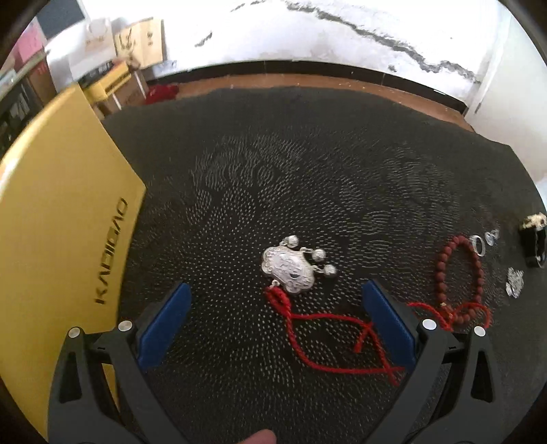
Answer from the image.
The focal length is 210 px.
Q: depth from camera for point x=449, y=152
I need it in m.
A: about 0.170 m
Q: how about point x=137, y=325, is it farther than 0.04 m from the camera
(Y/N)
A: Y
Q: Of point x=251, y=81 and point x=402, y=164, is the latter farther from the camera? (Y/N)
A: N
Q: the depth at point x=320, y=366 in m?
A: about 0.094 m
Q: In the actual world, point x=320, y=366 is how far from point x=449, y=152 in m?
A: about 0.250 m
